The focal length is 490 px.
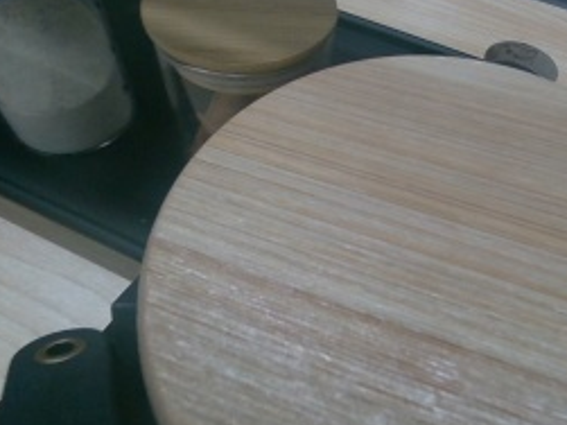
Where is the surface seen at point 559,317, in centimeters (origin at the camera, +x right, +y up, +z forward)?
(3.6, -1.4, 5.9)

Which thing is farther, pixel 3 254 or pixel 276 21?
pixel 3 254

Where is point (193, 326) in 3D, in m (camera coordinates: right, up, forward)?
(-0.011, -0.015, 0.065)

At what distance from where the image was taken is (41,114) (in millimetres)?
225

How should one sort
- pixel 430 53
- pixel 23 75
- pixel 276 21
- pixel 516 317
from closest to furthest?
pixel 516 317 → pixel 276 21 → pixel 23 75 → pixel 430 53

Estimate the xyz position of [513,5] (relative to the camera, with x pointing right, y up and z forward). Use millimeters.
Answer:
(169, 153, 339)

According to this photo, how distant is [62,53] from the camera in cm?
20.6

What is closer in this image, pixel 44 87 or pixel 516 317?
pixel 516 317

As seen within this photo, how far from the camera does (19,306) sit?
21.6cm

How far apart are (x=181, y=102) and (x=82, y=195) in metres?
0.08

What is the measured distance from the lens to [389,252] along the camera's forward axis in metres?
0.07

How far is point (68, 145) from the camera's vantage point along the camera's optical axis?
0.784ft

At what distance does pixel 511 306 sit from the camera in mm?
61

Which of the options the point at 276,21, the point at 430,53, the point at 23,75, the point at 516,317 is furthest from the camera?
the point at 430,53

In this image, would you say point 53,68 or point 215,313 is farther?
point 53,68

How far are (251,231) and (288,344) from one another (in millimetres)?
17

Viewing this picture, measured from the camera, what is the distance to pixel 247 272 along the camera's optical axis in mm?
68

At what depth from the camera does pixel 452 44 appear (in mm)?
315

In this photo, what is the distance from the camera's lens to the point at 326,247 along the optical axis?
69 mm

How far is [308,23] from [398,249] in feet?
0.38

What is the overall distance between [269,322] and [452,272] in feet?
0.08

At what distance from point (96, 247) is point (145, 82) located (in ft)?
0.31

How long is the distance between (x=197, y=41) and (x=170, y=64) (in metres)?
0.01
